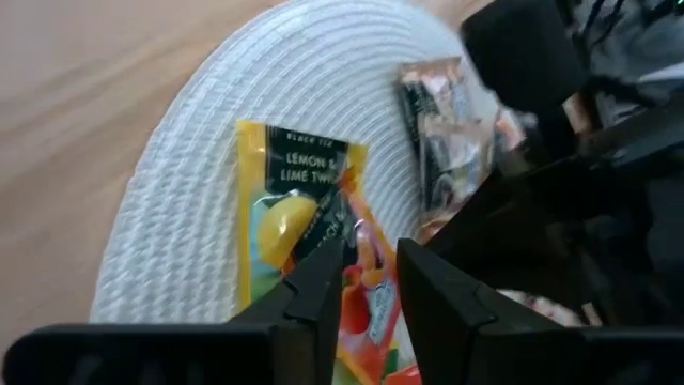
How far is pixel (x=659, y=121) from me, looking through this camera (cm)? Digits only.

12

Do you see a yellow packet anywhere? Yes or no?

yes

